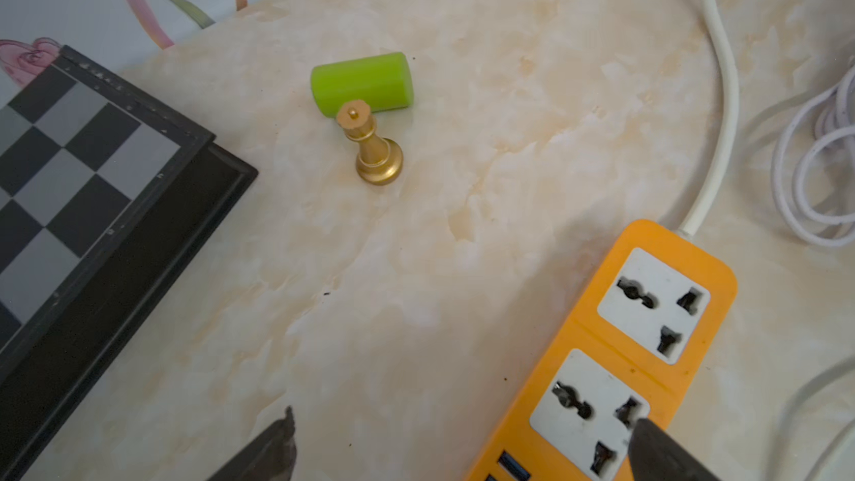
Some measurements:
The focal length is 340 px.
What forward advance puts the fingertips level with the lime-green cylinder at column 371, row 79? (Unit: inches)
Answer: Roughly 6.3 inches.
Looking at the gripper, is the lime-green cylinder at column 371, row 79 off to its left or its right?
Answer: left
